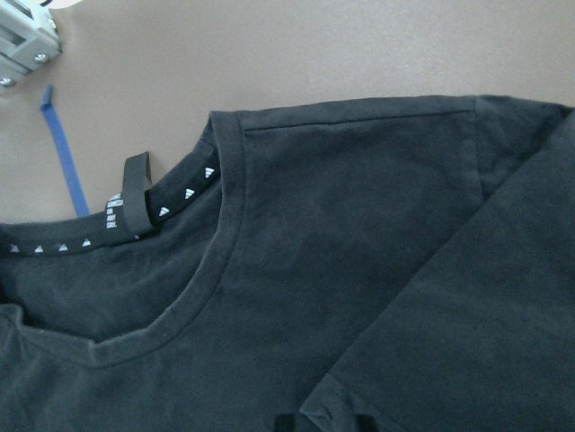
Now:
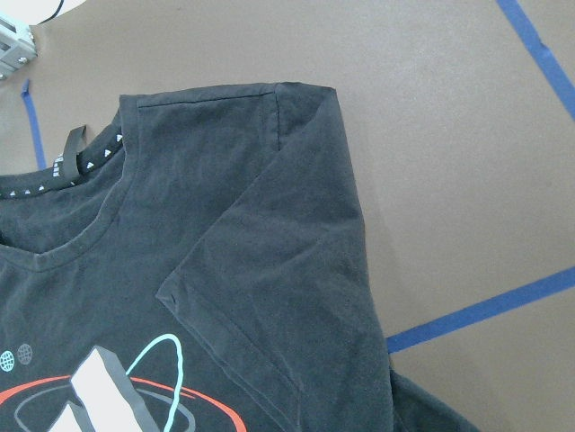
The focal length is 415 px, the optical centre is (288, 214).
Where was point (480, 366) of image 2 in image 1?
out of view
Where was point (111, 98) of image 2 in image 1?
[183, 113]
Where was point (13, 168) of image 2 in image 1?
[36, 213]
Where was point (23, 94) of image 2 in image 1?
[44, 107]
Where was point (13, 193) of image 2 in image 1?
[39, 250]
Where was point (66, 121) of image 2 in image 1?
[114, 145]
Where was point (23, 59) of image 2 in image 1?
[42, 57]
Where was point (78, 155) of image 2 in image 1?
[146, 197]
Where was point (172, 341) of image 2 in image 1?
out of view
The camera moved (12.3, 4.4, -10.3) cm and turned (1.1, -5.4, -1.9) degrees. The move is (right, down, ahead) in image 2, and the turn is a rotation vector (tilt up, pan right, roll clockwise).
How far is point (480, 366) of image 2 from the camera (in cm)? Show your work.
Same point in image 1: out of view, so can't triangulate
Depth ≈ 23.8 cm
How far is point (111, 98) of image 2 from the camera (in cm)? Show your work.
Same point in image 1: (183, 113)
Lens distortion: small
Corrected for the turn = (183, 113) rotated by (-1.1, 5.4, 1.9) degrees = (227, 120)
Disparity in x = 227 - 111 = 116 px
Pixels from centre = 227 - 288 = -61 px
Depth = (focal length * move right - pixels from centre * move ahead) / disparity = (415 * 12.3 - (-61) * (-10.3)) / 116 = (5104.5 - 628.3) / 116 = 4476.2 / 116 = 38.6 cm
